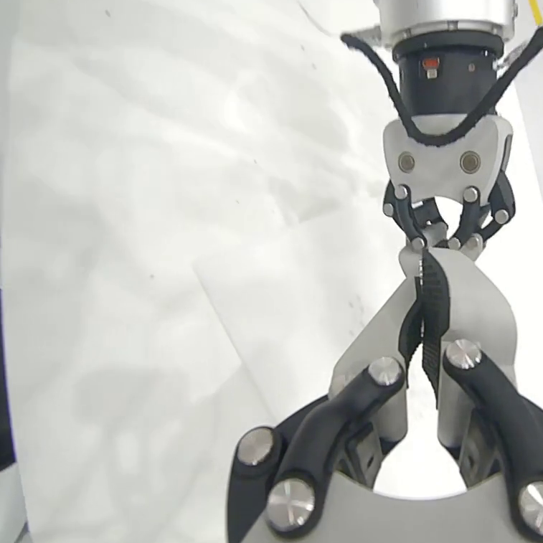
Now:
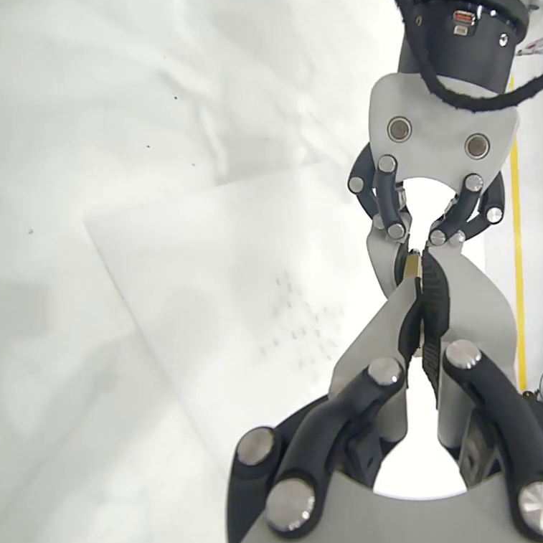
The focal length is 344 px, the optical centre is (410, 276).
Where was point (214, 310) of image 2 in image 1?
[297, 334]
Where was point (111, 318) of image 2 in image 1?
[214, 344]
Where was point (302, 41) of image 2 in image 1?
[349, 101]
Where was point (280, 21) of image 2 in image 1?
[329, 90]
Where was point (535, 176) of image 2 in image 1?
out of view
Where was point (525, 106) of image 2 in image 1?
out of view
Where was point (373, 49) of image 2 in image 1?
hidden
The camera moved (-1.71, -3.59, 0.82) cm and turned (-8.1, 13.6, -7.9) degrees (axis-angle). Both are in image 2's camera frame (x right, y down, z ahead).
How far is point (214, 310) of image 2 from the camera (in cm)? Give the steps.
Match in image 1: (297, 334)
Lens distortion: too large to triangulate
Depth ≈ 26.8 cm
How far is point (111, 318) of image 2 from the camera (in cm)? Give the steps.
Match in image 1: (214, 344)
Lens distortion: too large to triangulate
Depth ≈ 22.1 cm
